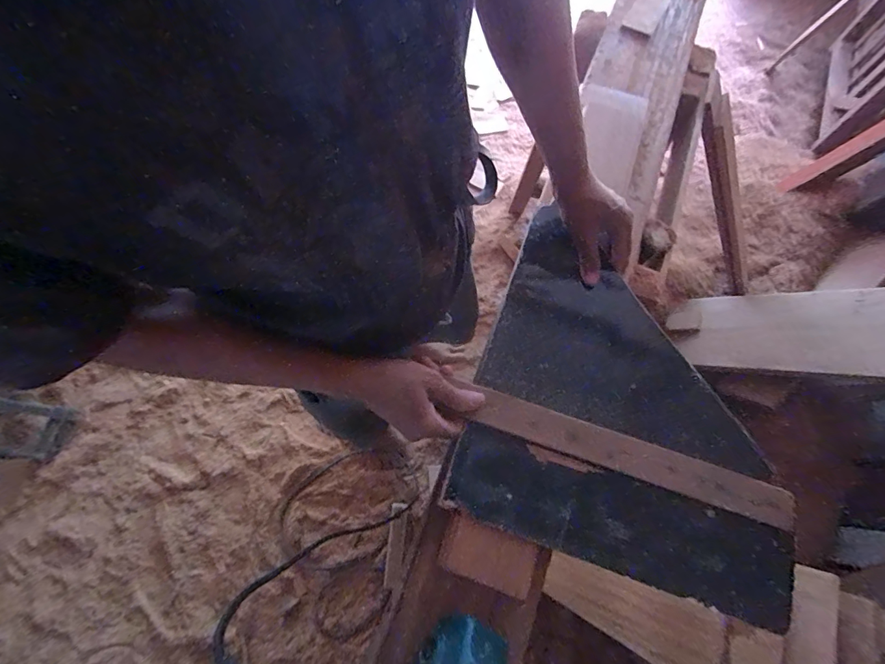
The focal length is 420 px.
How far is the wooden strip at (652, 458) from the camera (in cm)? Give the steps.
Edges: (483, 406), (794, 513)
Physical size ≈ 35.0 cm
Size in the image = √((794 - 483)² + (513 - 406)²) = 329 px
Distance = focal length · physical size / size in the image = 420 · 35.0 / 329 = 44.7 cm
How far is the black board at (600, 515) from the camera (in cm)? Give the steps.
Edges: (452, 464), (791, 587)
Physical size ≈ 37.8 cm
Size in the image = √((791 - 452)² + (587 - 464)²) = 361 px
Distance = focal length · physical size / size in the image = 420 · 37.8 / 361 = 44.0 cm
